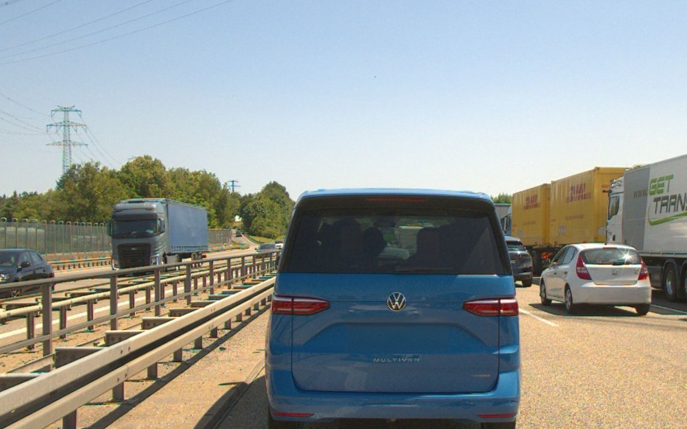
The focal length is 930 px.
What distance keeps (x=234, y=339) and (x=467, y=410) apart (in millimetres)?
7681

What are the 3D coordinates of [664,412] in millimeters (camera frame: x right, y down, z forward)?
(2904, 1712, 8269)

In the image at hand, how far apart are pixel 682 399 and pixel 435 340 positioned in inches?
152

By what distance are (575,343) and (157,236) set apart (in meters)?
38.8

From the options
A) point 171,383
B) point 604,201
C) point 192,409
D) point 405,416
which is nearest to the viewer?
point 405,416

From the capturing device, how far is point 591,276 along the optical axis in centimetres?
1934

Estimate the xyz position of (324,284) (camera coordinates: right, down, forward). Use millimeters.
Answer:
(-125, 453, 6297)

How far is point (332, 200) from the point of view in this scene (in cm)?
631

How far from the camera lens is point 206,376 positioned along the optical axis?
9.90 meters

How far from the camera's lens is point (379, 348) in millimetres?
6281

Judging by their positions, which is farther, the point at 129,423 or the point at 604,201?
the point at 604,201

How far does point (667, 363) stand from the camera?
11.7 m

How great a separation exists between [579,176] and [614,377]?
25.5m

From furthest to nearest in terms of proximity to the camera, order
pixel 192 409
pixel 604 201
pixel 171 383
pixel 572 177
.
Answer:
pixel 572 177, pixel 604 201, pixel 171 383, pixel 192 409

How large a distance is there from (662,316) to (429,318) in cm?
1400

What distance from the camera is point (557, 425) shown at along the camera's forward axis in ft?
25.0

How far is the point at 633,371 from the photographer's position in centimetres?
1088

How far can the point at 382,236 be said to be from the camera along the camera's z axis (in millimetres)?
6856

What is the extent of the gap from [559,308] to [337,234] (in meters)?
14.5

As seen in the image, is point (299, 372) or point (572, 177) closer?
point (299, 372)

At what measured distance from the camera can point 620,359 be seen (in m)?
12.0

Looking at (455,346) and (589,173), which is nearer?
(455,346)

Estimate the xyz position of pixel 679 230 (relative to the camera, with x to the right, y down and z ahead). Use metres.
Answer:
(8.63, 0.39, 23.50)
